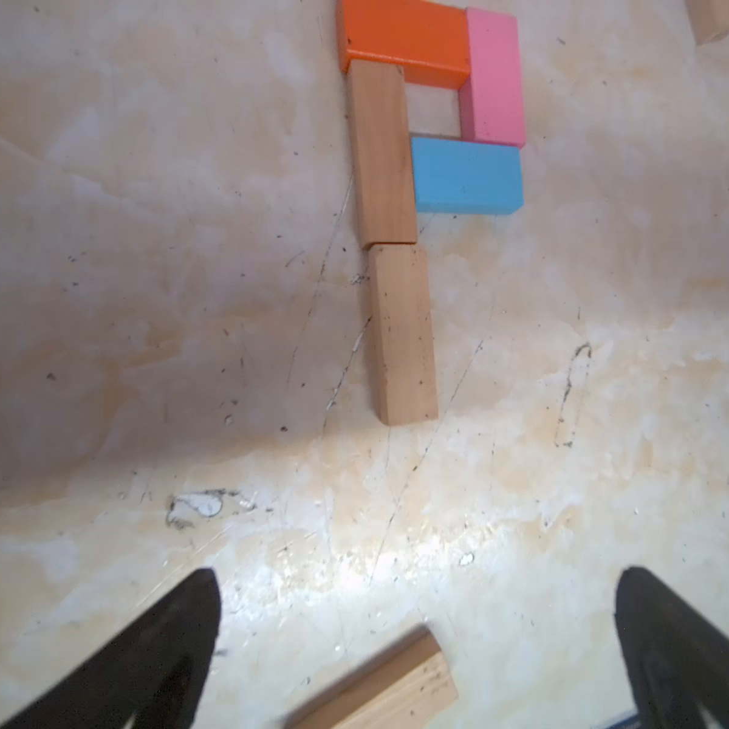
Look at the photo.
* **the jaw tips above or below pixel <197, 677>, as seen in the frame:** above
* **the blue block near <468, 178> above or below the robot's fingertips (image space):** above
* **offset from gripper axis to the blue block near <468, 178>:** 2.5 centimetres right; 7.2 centimetres up
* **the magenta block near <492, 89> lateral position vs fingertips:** 3.8 centimetres right
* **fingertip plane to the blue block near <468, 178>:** 15.0 centimetres
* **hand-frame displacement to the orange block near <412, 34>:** 0.2 centimetres left; 12.8 centimetres up; 16.7 centimetres forward
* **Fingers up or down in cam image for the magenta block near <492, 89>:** up
